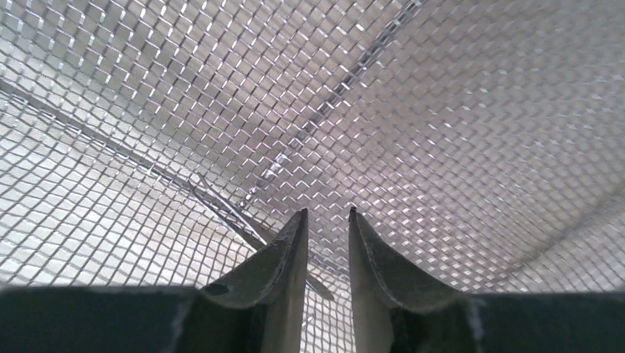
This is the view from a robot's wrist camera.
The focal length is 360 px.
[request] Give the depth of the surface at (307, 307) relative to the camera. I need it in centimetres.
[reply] 22.9 centimetres
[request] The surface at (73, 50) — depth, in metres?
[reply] 0.157 metres
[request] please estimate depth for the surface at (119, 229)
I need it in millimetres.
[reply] 204 millimetres
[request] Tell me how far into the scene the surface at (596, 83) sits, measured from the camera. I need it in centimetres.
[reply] 15.2 centimetres
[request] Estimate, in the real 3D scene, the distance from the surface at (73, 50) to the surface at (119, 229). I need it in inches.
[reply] 3.7 inches
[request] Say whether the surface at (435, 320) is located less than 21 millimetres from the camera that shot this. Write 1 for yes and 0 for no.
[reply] 0
